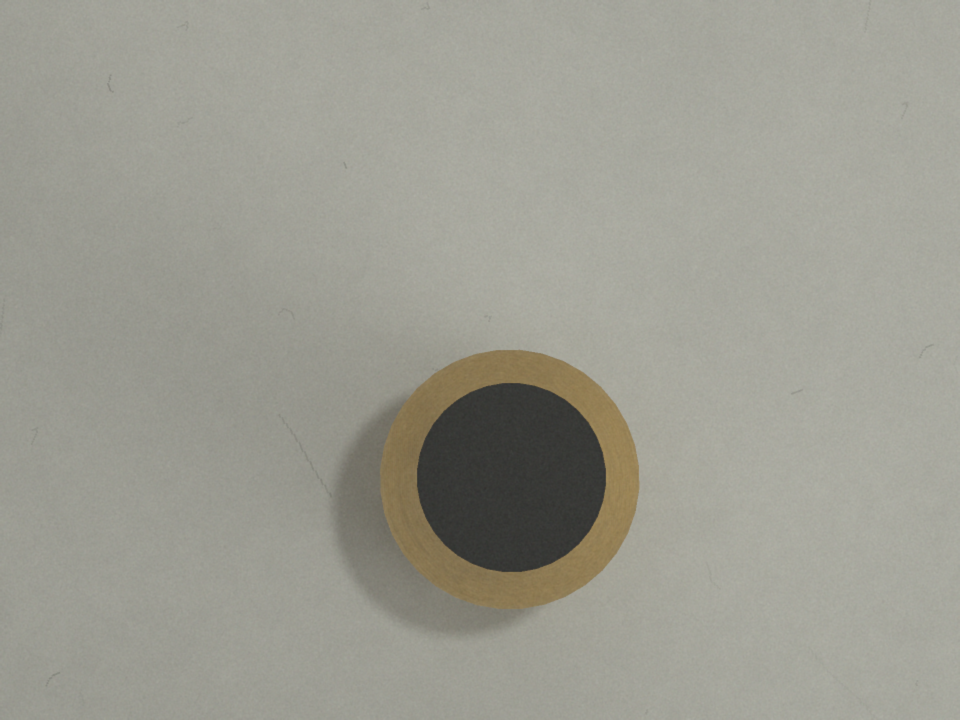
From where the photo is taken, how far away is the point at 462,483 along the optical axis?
0.459 meters

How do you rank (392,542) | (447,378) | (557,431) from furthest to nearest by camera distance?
(392,542) > (447,378) > (557,431)

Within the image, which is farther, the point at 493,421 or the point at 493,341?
the point at 493,341

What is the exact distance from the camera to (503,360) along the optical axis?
0.490 metres

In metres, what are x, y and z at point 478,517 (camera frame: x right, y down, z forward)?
(0.000, 0.025, 0.458)

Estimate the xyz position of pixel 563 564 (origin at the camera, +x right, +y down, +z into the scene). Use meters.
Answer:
(0.014, 0.034, 0.480)

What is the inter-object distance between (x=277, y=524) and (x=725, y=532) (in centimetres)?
8.9

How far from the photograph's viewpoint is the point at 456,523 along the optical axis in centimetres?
45.8

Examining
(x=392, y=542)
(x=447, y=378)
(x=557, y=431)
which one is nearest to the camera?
(x=557, y=431)

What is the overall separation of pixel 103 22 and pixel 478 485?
168mm

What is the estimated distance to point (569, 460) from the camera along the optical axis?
45.9cm

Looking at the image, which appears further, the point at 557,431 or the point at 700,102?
the point at 700,102

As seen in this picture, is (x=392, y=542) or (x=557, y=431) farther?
(x=392, y=542)

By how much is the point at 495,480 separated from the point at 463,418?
1.1 centimetres

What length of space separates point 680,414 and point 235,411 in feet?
0.290

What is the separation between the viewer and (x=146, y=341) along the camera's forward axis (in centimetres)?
57.7

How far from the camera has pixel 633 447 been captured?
1.620 ft

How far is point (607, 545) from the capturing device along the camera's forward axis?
0.488 metres

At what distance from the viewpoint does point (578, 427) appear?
459mm

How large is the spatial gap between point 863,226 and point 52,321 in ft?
0.534

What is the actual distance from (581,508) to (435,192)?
0.135 m

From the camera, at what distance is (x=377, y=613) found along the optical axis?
57.5 cm

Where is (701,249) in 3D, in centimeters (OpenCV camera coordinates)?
(4.4, -2.2, 57.8)
